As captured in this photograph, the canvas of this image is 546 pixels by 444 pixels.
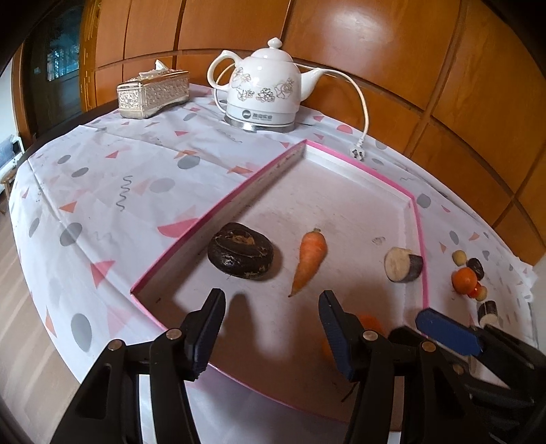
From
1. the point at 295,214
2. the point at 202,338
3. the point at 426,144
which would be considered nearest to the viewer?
the point at 202,338

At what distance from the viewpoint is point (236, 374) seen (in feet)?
0.343

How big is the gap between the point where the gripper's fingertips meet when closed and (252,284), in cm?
2.2

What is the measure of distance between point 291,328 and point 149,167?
0.246m

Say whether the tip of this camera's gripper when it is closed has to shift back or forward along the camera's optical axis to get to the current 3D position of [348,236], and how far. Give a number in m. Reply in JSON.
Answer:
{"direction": "forward", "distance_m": 0.073}

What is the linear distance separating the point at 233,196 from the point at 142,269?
0.097 m

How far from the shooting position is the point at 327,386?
107 mm

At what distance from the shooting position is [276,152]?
0.942ft

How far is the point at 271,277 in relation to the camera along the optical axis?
0.155 metres

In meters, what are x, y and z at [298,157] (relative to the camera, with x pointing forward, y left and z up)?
(0.279, -0.038, 0.114)

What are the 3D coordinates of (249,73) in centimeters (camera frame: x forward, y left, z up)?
(28.3, 3.7, 28.7)

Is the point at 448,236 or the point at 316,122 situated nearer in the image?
the point at 448,236

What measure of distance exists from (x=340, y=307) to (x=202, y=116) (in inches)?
16.76

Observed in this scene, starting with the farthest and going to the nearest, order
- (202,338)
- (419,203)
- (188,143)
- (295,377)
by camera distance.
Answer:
(419,203) → (188,143) → (295,377) → (202,338)

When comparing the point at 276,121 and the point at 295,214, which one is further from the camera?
the point at 276,121

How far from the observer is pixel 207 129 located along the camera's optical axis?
31.9 cm

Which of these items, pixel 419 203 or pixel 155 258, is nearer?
pixel 155 258

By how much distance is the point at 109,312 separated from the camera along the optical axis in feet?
0.353

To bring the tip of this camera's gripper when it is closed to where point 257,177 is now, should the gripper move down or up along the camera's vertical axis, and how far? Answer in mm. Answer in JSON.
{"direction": "up", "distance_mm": 94}

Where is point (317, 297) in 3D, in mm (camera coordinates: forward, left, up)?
(150, -35, -45)

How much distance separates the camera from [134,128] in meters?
0.311

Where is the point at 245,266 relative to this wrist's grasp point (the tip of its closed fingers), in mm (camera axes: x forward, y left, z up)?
(0, 16, 17)

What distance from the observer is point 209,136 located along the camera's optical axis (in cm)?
29.8

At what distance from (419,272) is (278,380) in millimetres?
155

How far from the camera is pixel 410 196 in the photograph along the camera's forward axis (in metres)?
0.257

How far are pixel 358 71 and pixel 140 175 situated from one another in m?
0.478

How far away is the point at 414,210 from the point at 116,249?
339 mm
